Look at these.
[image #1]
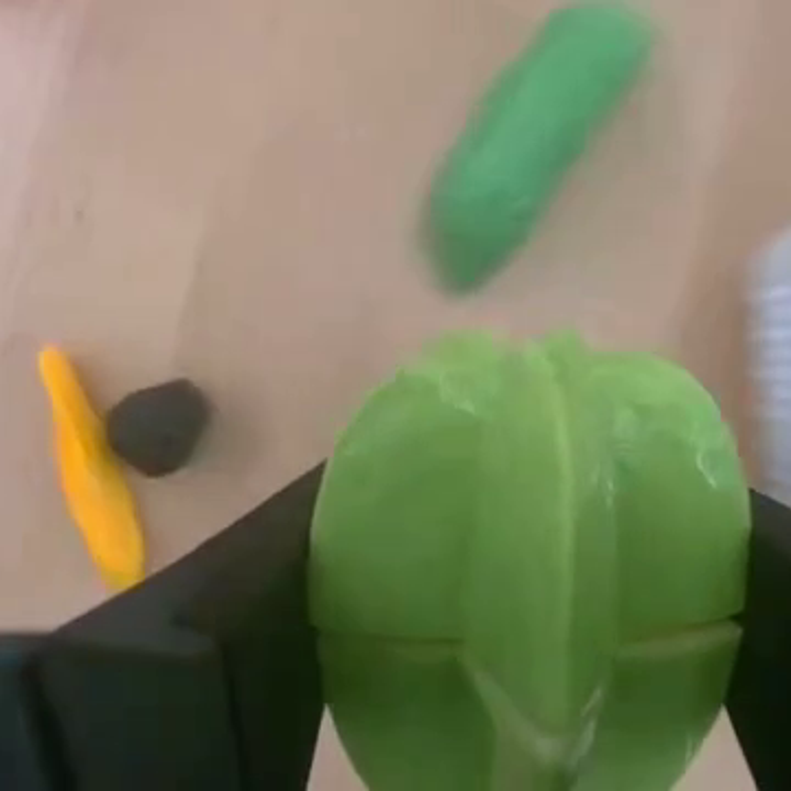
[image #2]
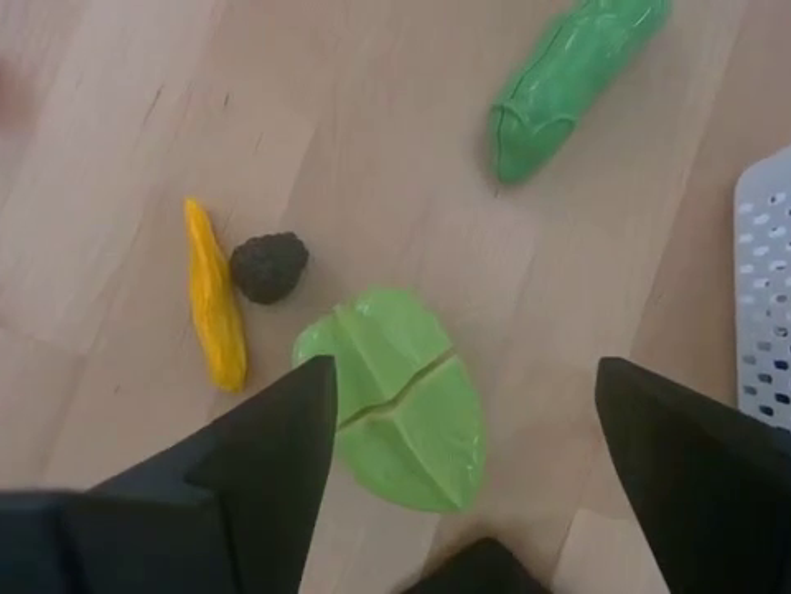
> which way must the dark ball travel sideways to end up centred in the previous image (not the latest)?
right
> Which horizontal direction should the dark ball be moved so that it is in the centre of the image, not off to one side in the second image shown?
right
